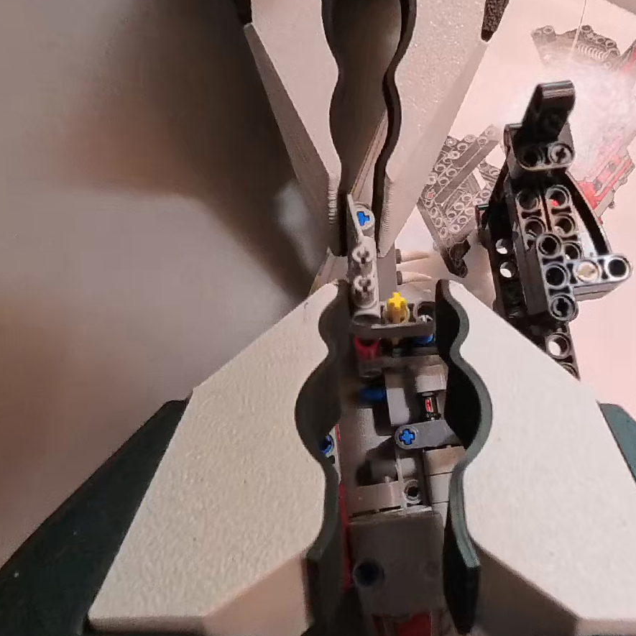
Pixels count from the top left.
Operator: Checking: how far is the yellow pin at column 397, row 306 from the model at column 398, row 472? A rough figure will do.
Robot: 48 millimetres
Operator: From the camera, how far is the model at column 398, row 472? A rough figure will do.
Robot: 159 millimetres
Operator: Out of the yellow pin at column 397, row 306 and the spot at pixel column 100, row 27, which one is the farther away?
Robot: the spot at pixel column 100, row 27
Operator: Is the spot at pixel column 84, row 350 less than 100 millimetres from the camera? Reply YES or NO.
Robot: NO
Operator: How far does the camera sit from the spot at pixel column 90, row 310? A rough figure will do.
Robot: 193 millimetres
